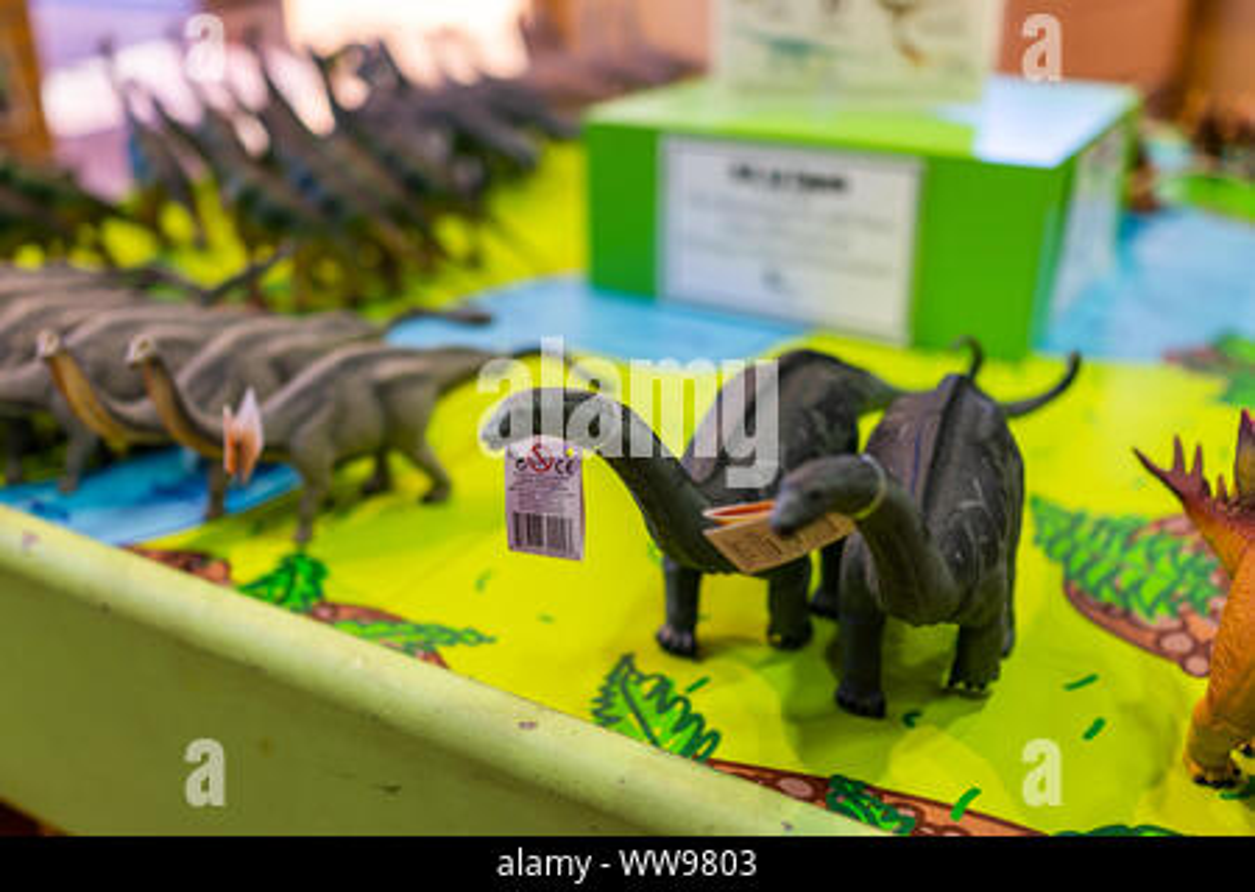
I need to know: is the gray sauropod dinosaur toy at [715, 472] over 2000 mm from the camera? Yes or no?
No.

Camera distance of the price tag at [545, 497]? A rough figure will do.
727 mm.

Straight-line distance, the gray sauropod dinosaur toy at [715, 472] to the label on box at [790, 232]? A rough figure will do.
503 mm.

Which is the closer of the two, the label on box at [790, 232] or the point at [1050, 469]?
The point at [1050, 469].

